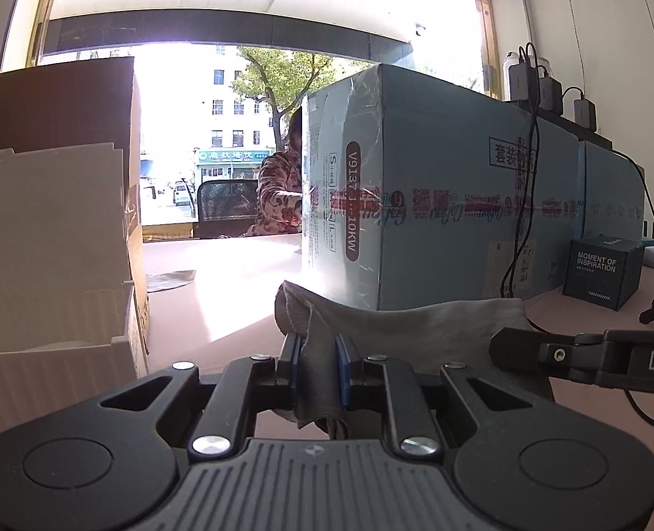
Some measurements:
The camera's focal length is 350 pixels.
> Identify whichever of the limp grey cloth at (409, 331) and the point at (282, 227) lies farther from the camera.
Depth comparison of the limp grey cloth at (409, 331) and the point at (282, 227): the farther is the point at (282, 227).
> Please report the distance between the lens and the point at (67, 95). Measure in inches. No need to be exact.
From where the picture was taken, the point at (67, 95) is about 9 inches away.
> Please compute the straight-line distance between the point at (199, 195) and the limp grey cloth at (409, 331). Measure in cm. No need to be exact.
A string stretched from the point at (199, 195) to the limp grey cloth at (409, 331) would measure 152 centimetres.
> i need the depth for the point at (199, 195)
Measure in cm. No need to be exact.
The point at (199, 195) is at a depth of 151 centimetres.
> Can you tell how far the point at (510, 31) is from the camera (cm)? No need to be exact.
Measured from the camera, the point at (510, 31) is 218 centimetres away.
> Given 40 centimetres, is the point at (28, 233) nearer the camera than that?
Yep.
